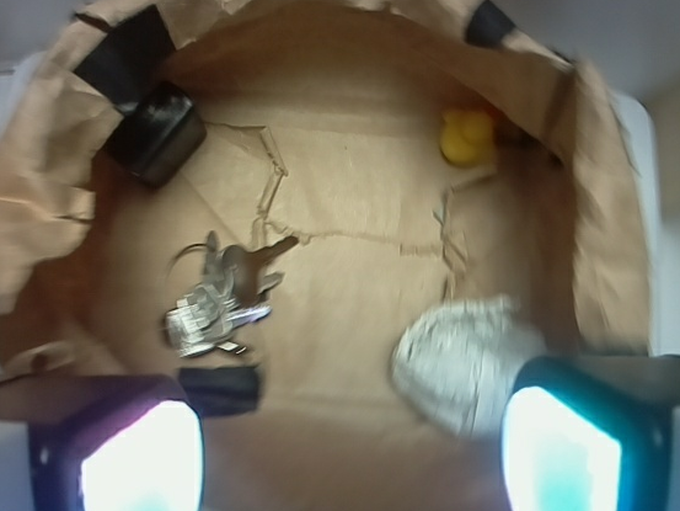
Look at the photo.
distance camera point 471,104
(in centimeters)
Roughly 23.1 cm.
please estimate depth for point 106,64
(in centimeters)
Point 106,64 sits about 14.7 cm away.
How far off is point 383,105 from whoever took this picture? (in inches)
Its depth is about 9.6 in.
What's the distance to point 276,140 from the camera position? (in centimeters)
Roughly 24.2 cm.
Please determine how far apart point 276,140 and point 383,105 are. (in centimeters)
Roughly 6.8 cm in a straight line.
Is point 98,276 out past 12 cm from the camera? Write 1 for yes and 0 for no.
1
